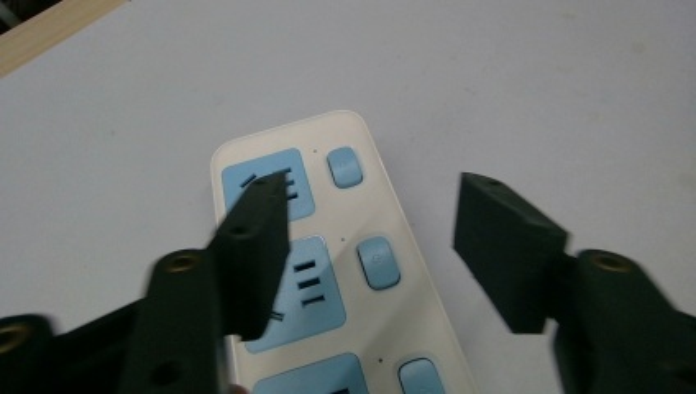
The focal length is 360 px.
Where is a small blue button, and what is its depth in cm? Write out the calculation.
Position in the image: (380, 266)
Endpoints: (370, 238), (386, 286)
Apparent size = √((386 - 370)² + (286 - 238)²) = 51 px
Actual size ≈ 1.8 cm
Depth = focal length × actual size / apparent size = 360 × 1.8 / 51 = 12.7 cm
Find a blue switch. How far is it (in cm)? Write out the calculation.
Position in the image: (419, 376)
Endpoints: (399, 375), (437, 375)
Apparent size = 437 - 399 = 38 px
Actual size ≈ 1.1 cm
Depth = focal length × actual size / apparent size = 360 × 1.1 / 38 = 10.4 cm
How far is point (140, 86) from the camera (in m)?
0.22
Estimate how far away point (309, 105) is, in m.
0.20
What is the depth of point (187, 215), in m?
0.17
